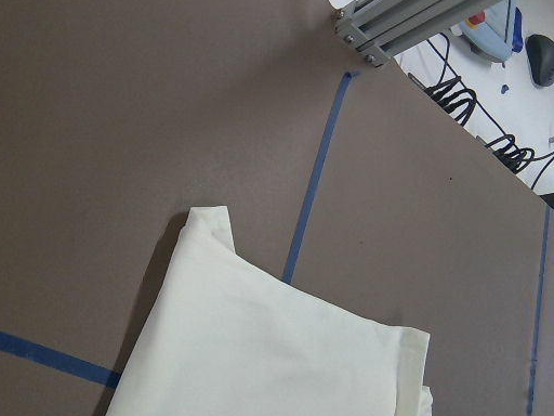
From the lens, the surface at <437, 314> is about 53.9 cm away.
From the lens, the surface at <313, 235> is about 45.1 cm away.
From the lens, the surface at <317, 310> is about 43.8 cm away.
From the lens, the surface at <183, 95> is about 39.2 cm away.
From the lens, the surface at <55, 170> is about 32.4 cm away.
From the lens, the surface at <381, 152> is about 52.5 cm away.
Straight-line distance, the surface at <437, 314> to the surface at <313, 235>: 18.6 cm.
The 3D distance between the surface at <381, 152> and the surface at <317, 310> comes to 18.5 cm.
